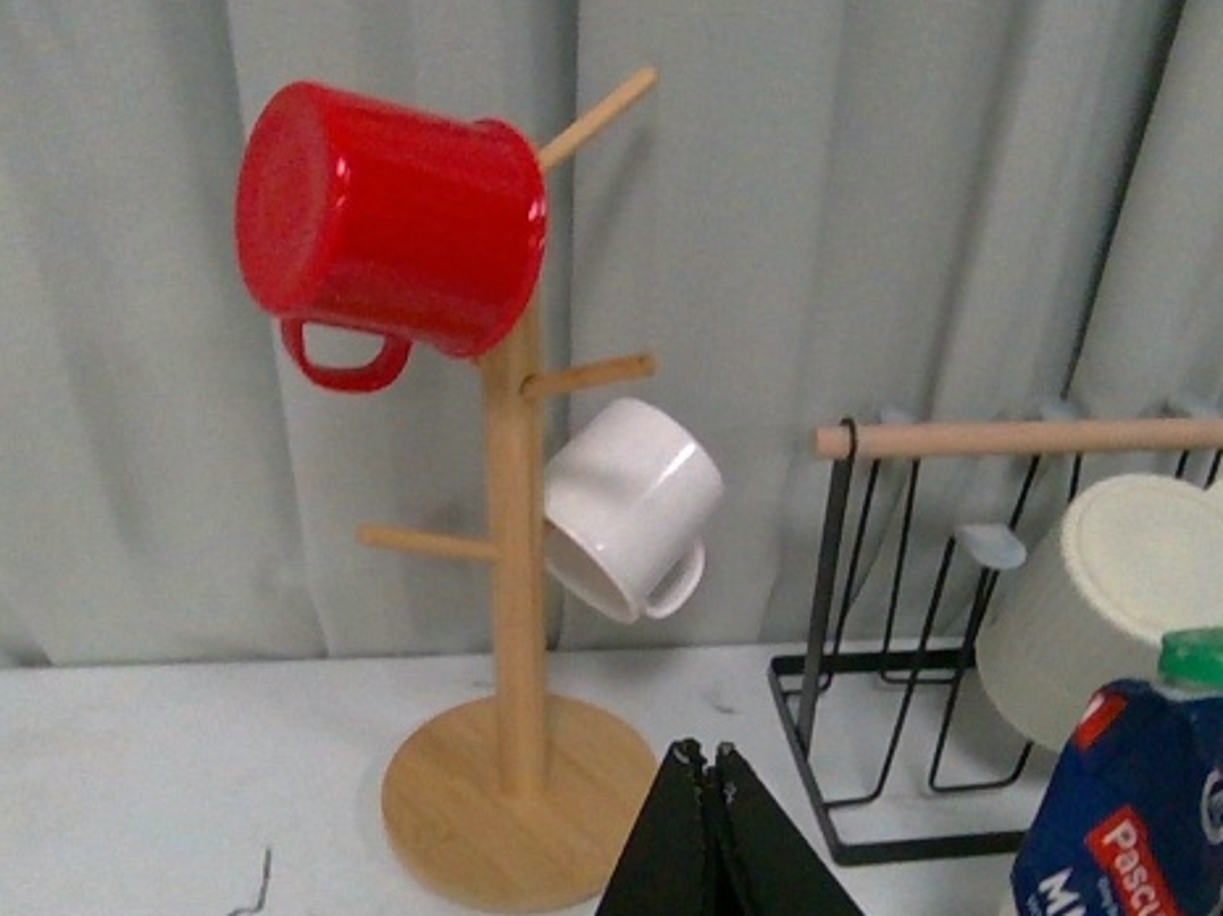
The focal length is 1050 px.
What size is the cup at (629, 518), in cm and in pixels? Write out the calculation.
Real span ≈ 8.6 cm
Endpoints: (563, 585), (701, 447)
Span in the image = sqrt((701 - 563)^2 + (585 - 447)^2) = 195 px
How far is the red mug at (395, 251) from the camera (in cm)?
30.6
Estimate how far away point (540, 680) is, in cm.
43.3
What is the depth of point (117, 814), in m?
0.473
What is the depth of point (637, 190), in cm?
40.4
